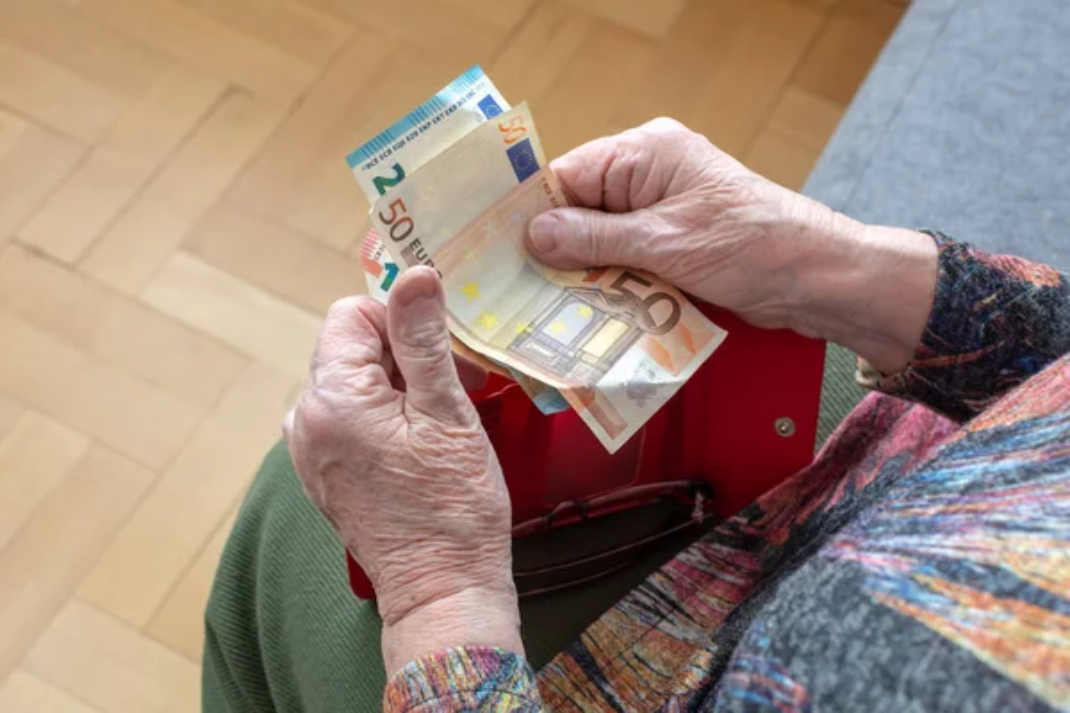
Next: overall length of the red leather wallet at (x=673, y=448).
219 mm.
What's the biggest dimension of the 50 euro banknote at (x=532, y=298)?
138 mm.
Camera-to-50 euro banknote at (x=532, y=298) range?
639 mm.
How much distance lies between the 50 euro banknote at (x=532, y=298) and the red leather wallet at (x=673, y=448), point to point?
102 mm.
